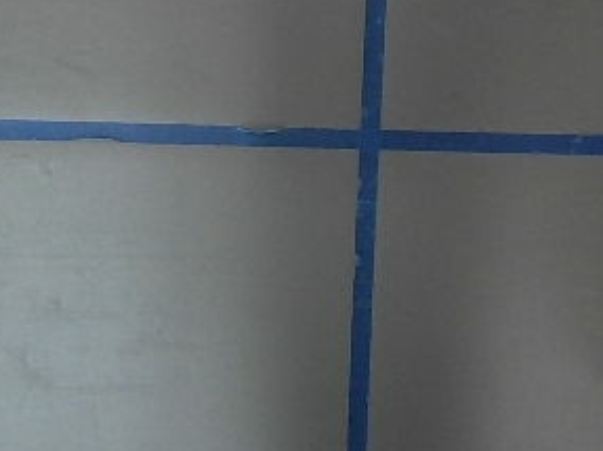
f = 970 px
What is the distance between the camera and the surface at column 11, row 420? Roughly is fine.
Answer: ~48 cm
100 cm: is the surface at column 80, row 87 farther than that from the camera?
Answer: nope
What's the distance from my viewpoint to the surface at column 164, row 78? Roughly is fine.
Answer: ~47 cm
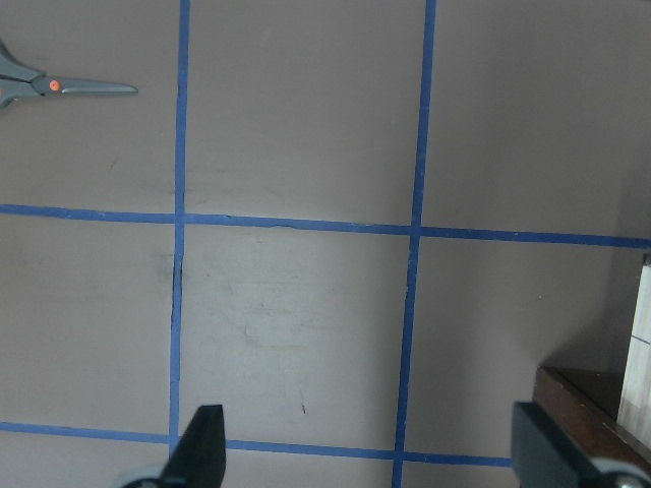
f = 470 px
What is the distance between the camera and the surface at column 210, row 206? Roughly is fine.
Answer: ~48 cm
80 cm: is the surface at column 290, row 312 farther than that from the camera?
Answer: nope
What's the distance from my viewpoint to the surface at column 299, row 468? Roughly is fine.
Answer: ~50 cm
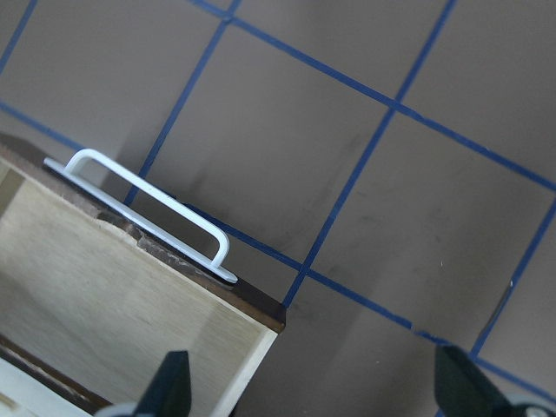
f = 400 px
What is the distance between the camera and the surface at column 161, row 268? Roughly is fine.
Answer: ~40 cm
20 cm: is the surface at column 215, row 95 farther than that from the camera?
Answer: yep
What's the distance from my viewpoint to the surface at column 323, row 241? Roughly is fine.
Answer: ~52 cm
